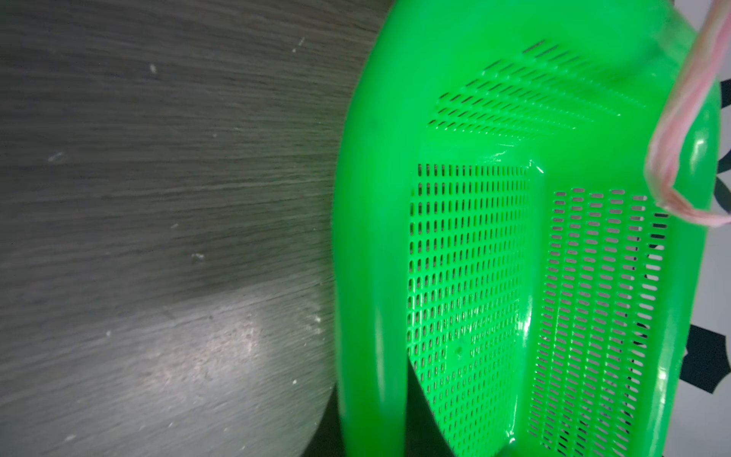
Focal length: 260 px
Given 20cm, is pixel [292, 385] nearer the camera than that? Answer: yes
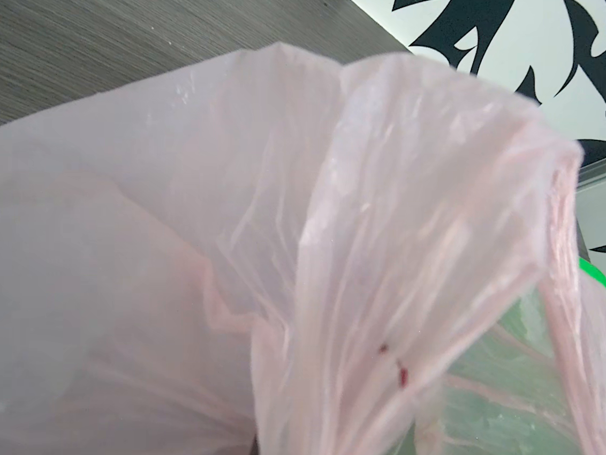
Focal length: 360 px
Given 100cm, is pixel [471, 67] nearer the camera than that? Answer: yes
